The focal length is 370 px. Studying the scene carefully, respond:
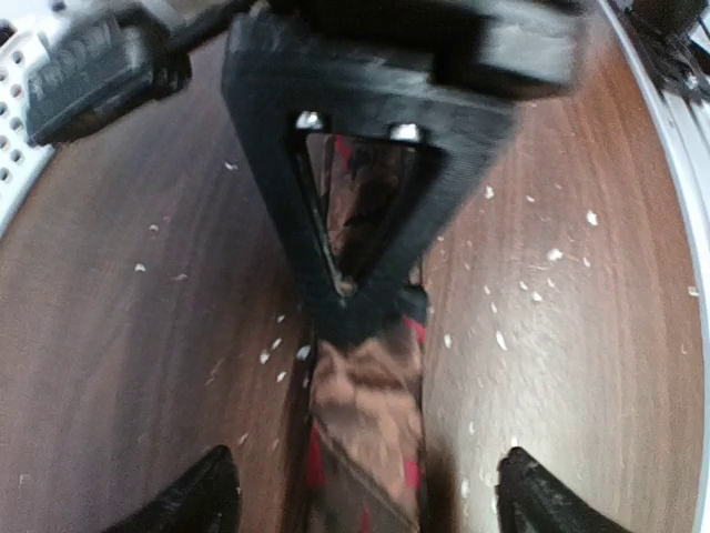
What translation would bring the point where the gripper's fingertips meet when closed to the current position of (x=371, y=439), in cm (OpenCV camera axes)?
(0.1, -0.9, 0.3)

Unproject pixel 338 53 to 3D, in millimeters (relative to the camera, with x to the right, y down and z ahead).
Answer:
(-5, -45, 66)

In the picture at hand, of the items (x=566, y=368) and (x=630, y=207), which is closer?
(x=566, y=368)

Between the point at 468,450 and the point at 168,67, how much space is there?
6.12 inches

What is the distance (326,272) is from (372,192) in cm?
4.6

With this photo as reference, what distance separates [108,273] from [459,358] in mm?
167

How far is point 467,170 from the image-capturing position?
0.081 metres

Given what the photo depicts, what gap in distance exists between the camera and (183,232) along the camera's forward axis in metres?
0.162

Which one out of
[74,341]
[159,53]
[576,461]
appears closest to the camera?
[159,53]

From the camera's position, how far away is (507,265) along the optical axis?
0.149 metres

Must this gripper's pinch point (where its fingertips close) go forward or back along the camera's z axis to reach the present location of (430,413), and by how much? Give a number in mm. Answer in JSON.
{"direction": "forward", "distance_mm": 35}

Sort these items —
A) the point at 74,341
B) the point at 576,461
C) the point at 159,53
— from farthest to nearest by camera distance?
the point at 74,341
the point at 576,461
the point at 159,53

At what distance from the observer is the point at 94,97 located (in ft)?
0.236

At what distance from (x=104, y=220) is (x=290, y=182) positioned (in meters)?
0.150

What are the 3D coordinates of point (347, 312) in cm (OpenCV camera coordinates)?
(-0.5, 1.0, 10.4)

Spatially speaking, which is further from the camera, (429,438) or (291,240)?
(429,438)

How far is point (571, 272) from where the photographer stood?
0.146m

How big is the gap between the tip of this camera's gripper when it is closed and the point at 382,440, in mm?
10

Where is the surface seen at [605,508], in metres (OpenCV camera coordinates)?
(0.095, 0.091, 0.108)

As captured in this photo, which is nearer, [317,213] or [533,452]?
[317,213]

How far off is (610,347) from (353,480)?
118 mm

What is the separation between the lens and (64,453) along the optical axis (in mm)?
121

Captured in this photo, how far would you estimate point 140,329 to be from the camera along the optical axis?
144 millimetres

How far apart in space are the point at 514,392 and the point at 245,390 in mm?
102

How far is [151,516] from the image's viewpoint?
0.056m

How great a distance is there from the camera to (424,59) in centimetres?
6.7

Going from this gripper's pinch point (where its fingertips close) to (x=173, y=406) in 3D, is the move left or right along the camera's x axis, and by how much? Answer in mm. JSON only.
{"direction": "left", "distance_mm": 78}
